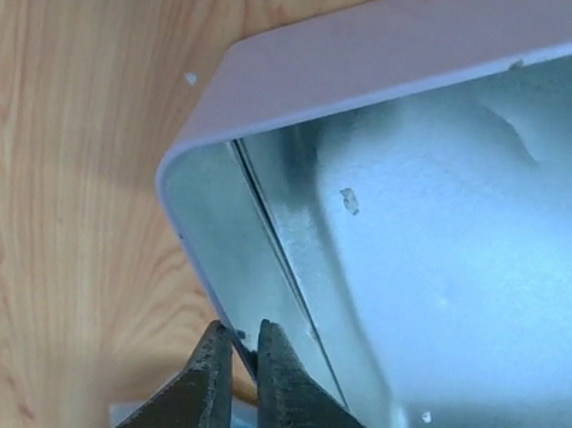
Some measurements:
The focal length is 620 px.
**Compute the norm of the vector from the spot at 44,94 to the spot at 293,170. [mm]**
71

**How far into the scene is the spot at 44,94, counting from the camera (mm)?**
166

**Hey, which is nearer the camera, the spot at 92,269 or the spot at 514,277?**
spot at 514,277

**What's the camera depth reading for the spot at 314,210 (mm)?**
169

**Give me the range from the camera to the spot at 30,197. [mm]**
189

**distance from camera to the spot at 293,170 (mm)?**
162

